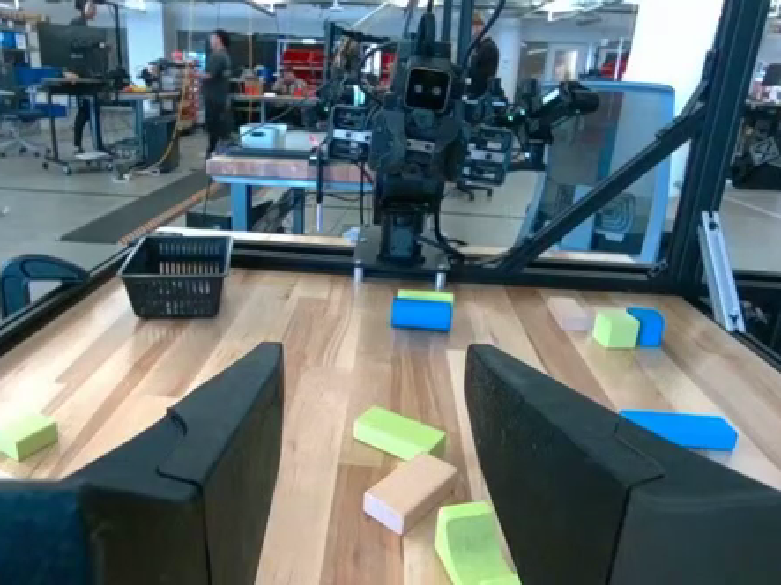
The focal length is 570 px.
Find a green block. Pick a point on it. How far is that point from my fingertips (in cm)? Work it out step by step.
Where the fingertips would meet: at (387, 373), depth ≈ 11.0 cm
Green block: at (390, 432), depth ≈ 41.8 cm
Ahead = object depth - fingertip depth = 41.8 - 11.0 = 30.8 cm
Right of the fingertips ≈ 3.1 cm
Down from the fingertips ≈ 9.7 cm
Straight-line distance = sqrt(ahead^2 + right^2 + down^2) = sqrt(30.8^2 + 3.1^2 + 9.7^2) = 32.4 cm
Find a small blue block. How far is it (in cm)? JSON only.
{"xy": [695, 432], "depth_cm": 42.3}
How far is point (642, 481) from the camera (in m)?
0.060
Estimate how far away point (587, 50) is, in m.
3.591
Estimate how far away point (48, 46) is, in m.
4.307
